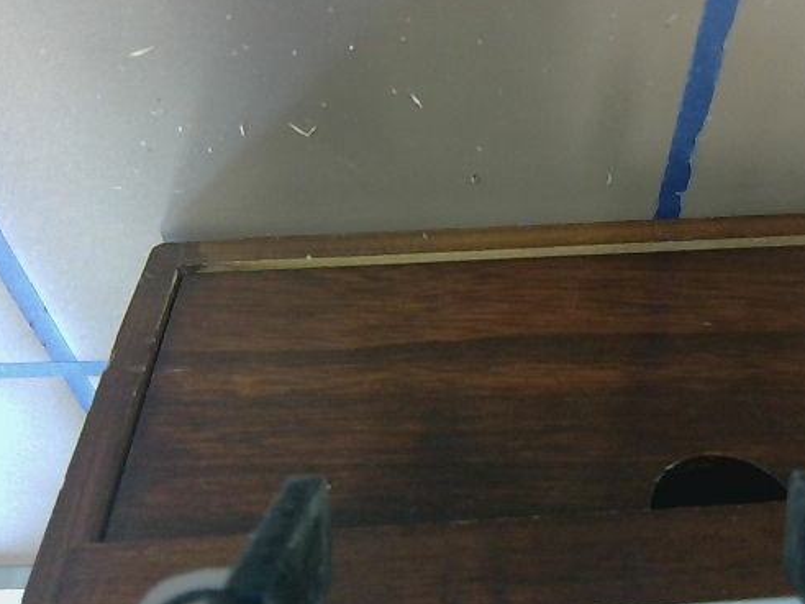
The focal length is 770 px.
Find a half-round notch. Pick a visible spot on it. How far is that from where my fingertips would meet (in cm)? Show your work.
Where the fingertips would meet: pixel (556, 480), depth ~ 15.9 cm
Half-round notch: pixel (718, 481), depth ~ 20.6 cm
Ahead = object depth - fingertip depth = 20.6 - 15.9 = 4.7 cm
Right of the fingertips ~ 4.7 cm
Down from the fingertips ~ 1.2 cm
Straight-line distance = sqrt(ahead**2 + right**2 + down**2) = sqrt(4.7**2 + 4.7**2 + 1.2**2) = 6.8 cm
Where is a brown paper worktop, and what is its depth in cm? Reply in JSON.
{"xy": [456, 64], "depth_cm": 22.9}
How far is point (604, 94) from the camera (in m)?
0.24
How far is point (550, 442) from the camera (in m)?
0.21
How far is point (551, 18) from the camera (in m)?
0.22
